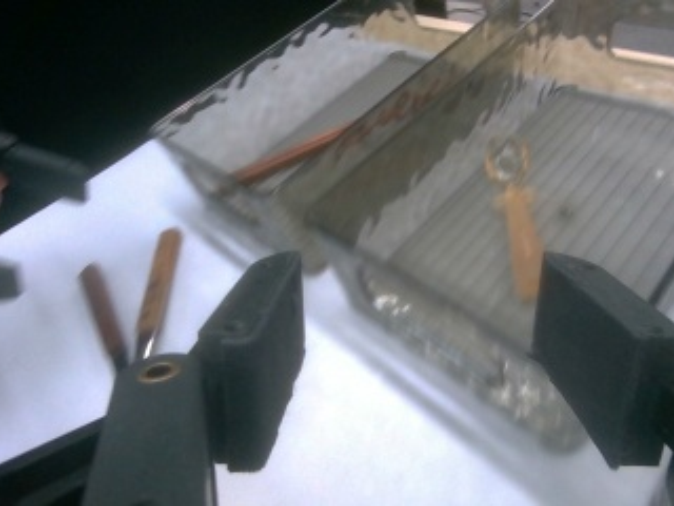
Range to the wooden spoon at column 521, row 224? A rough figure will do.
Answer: The camera depth at the wooden spoon at column 521, row 224 is 0.27 metres.
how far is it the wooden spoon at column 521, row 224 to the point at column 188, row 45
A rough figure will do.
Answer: A string stretched from the wooden spoon at column 521, row 224 to the point at column 188, row 45 would measure 0.47 metres.
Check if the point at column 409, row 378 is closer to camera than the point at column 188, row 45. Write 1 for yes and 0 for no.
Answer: 1
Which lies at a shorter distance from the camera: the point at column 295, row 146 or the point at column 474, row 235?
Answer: Comparing the point at column 295, row 146 and the point at column 474, row 235, the smaller distance from the camera belongs to the point at column 474, row 235.
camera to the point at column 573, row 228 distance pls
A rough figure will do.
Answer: In this image, the depth of the point at column 573, row 228 is roughly 0.27 metres.
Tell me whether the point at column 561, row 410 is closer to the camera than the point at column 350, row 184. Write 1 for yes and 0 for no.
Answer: 1
